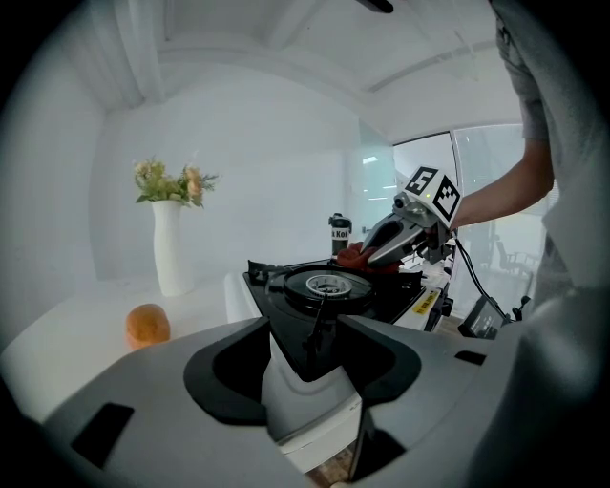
Can you tell how much farther the camera is from the surface at <252, 142> than from the round silver burner @ <326, 283>? -> 0.684 m farther.
